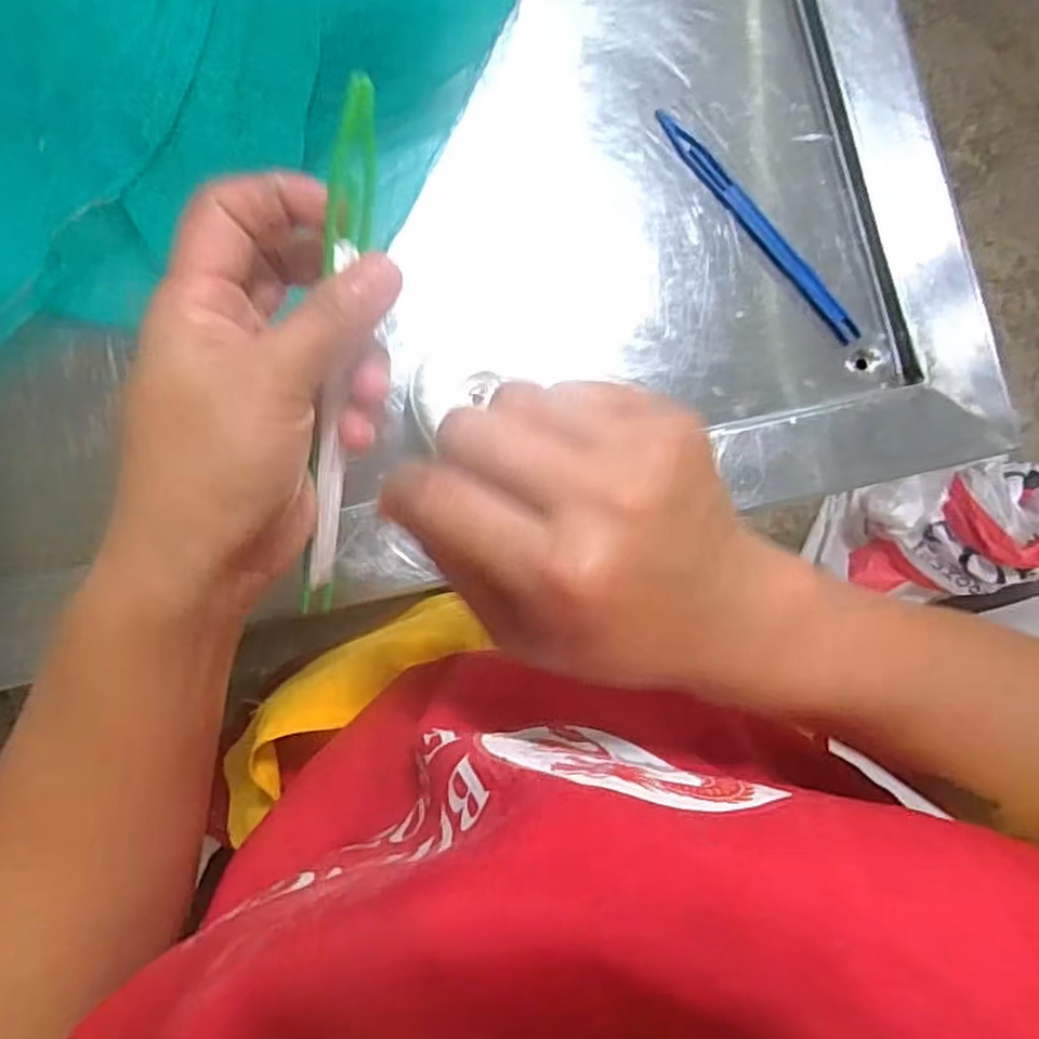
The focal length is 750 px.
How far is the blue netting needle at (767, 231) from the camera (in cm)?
45.9
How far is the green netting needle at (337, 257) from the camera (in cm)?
25.4
